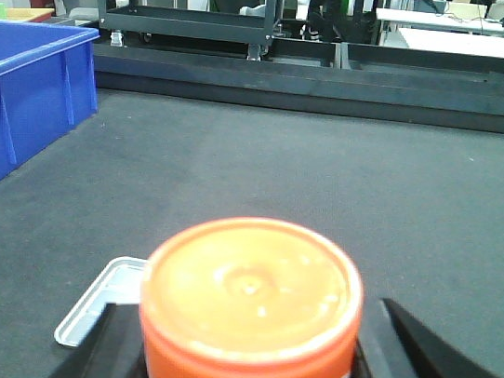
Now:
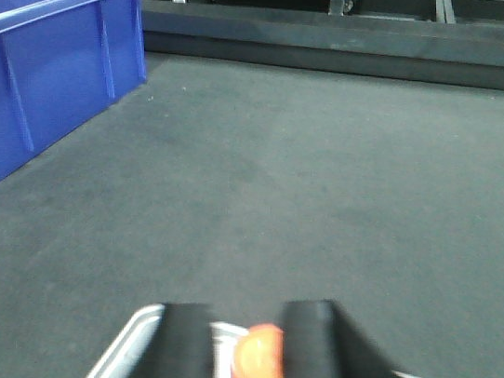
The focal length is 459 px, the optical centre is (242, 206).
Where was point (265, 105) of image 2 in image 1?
[195, 130]
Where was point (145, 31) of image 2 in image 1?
[95, 71]
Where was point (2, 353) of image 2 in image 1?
[21, 288]
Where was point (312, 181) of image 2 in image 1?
[230, 181]
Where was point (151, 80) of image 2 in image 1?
[101, 111]
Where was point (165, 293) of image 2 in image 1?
[129, 252]
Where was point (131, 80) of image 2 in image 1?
[86, 111]
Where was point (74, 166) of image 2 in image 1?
[49, 175]
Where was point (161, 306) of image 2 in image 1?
[127, 257]
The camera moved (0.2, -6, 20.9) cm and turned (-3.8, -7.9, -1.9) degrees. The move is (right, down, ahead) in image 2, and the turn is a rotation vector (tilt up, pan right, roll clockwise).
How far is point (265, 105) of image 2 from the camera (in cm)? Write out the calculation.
Same point in image 1: (195, 130)
Lens distortion: small
With the camera's turn undone = (195, 130) rotated by (3.8, 7.9, 1.9) degrees = (261, 98)
Parallax in y = 98 − 105 = -7 px, too small to triangulate
Depth ≈ 74.8 cm
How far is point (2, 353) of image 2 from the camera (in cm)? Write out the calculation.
Same point in image 1: (21, 288)
Lens distortion: small
With the camera's turn undone = (21, 288) rotated by (3.8, 7.9, 1.9) degrees = (94, 247)
Parallax in y = 247 − 353 = -106 px
Pixels from centre = 247 − 206 = 41 px
Depth = (focal length × move down − pixels from centre × move ahead) / parallax = (459 × (-6) − 41 × 20.9) / (-106) = (-2754 − 856.9) / (-106) = -3610.9 / (-106) = 34.1 cm
